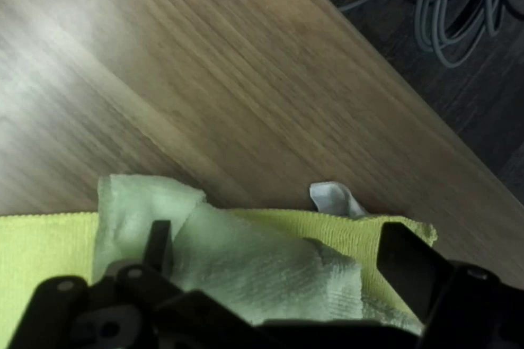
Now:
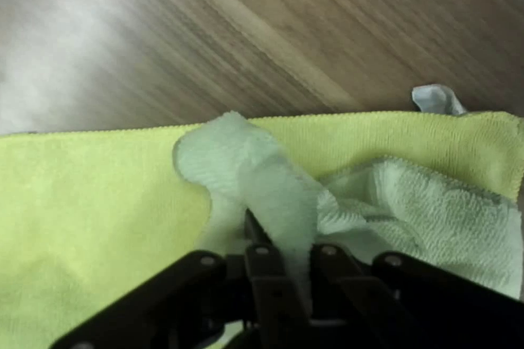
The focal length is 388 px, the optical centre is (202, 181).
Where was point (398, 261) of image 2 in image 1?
on the gripper
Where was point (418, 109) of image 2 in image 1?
[315, 207]
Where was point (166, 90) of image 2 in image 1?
[31, 172]
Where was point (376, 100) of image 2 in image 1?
[271, 195]
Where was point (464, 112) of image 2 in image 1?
[361, 214]
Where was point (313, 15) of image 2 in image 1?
[204, 102]
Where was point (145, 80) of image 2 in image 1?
[5, 160]
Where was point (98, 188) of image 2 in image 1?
out of view
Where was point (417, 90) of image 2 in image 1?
[314, 187]
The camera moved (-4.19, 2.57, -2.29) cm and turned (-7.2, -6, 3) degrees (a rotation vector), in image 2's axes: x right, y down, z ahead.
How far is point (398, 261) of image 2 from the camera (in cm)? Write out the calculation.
In image 1: it moves with the camera, so can't triangulate
Estimated depth ≈ 11.9 cm
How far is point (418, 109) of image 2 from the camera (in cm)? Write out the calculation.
In image 1: (315, 207)
Lens distortion: small
Without the rotation = (315, 207) rotated by (7.2, 6, -3) degrees = (361, 151)
Disparity in x = 361 - 418 = -57 px
Pixels from centre = 361 - 202 = 159 px
Depth = (focal length · move right - pixels from centre · move ahead) / disparity = (388 · (-4.19) - 159 · (-2.29)) / (-57) = (-1625.72 - (-364.11)) / (-57) = -1261.61 / (-57) = 22.1 cm
